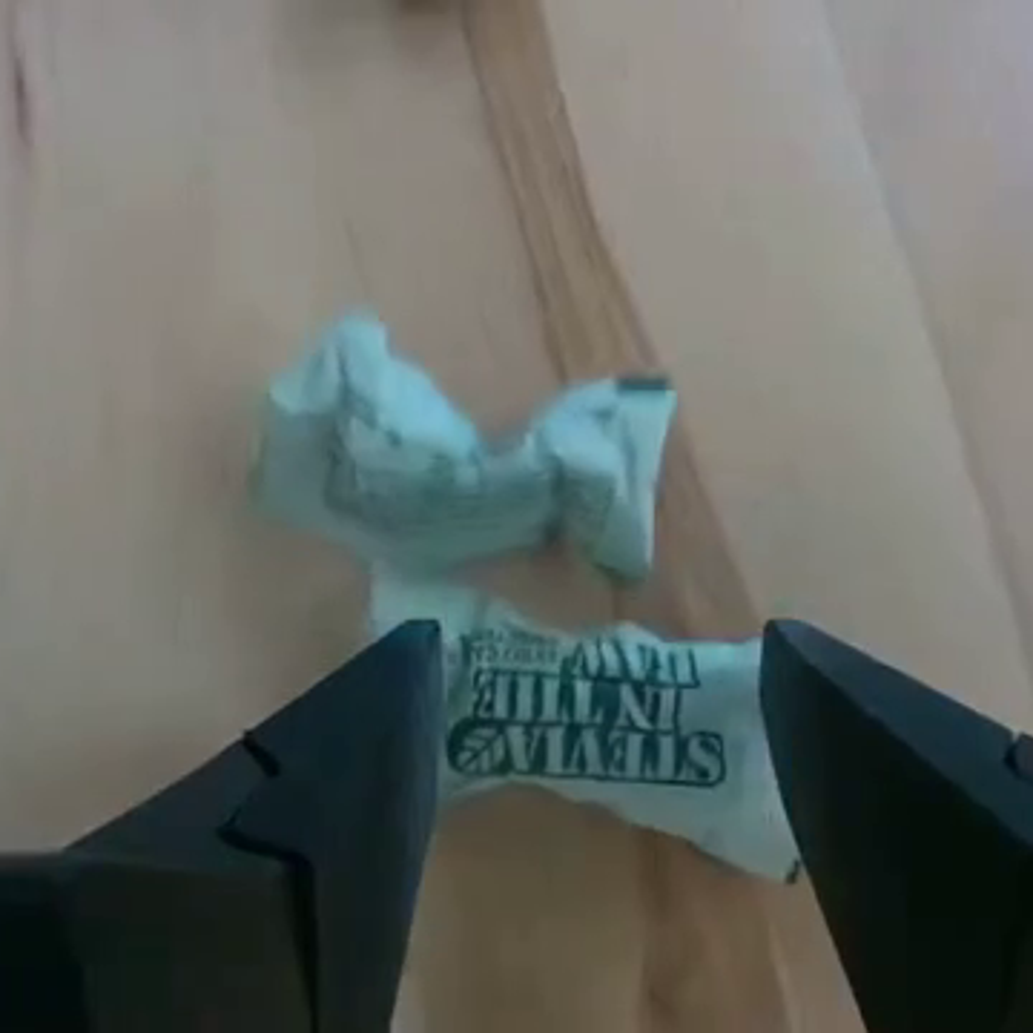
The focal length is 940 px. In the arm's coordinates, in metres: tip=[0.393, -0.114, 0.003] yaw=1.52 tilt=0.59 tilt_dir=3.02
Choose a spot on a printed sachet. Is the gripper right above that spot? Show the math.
Printed sachet: pixel (583, 736)
Where the gripper would land: (618, 674)
Error right in the image ≈ -0.005 m
Error up in the image ≈ -0.007 m
Image right, in the arm's axes = (cos(yaw), sin(yaw)) = (cos(1.52), sin(1.52)) = (0.051, 0.999)
Image up, in the arm's axes = (-sin(yaw), cos(yaw)) = (-0.999, 0.051)
Move = error right · image right + error up · image up = -0.005 · (0.051, 0.999) + (-0.007) · (-0.999, 0.051) = (0.007, -0.005) m
Target = tip + move = (0.393, -0.114) + (0.007, -0.005) = (0.400, -0.119) m
Distance to move = √(0.007² + (-0.005)²) = 0.009 m
Lined up (within 0.02 m)? 0.009 < 0.02, so yes
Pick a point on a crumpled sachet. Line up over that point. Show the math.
Crumpled sachet: pixel (454, 457)
Where the gripper would land: (618, 674)
Error right in the image ≈ -0.020 m
Error up in the image ≈ 0.025 m
Image right, in the arm's axes = (cos(yaw), sin(yaw)) = (cos(1.52), sin(1.52)) = (0.051, 0.999)
Image up, in the arm's axes = (-sin(yaw), cos(yaw)) = (-0.999, 0.051)
Move = error right · image right + error up · image up = -0.020 · (0.051, 0.999) + 0.025 · (-0.999, 0.051) = (-0.026, -0.019) m
Target = tip + move = (0.393, -0.114) + (-0.026, -0.019) = (0.367, -0.133) m
Distance to move = √((-0.026)² + (-0.019)²) = 0.032 m
Lined up already (within 0.02 m)? 0.032 ≥ 0.02, so no
